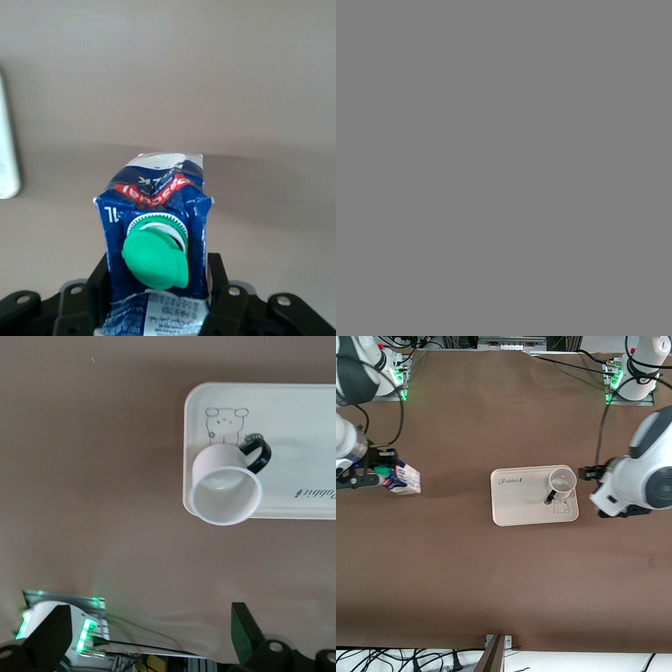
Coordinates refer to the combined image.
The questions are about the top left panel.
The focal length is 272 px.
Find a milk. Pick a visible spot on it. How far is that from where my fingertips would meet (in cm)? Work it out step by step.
Where the fingertips would meet: pixel (164, 267), depth: about 16.4 cm
Milk: pixel (156, 211), depth: about 12.7 cm
Ahead = object depth - fingertip depth = 12.7 - 16.4 = -3.7 cm
Right of the fingertips: about -0.1 cm
Down from the fingertips: about -4.0 cm
Distance = sqrt(ahead^2 + right^2 + down^2) = sqrt((-3.7)^2 + (-0.1)^2 + (-4.0)^2) = 5.4 cm
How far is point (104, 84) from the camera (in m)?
0.381
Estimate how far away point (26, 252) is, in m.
0.482
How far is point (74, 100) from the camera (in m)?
0.391
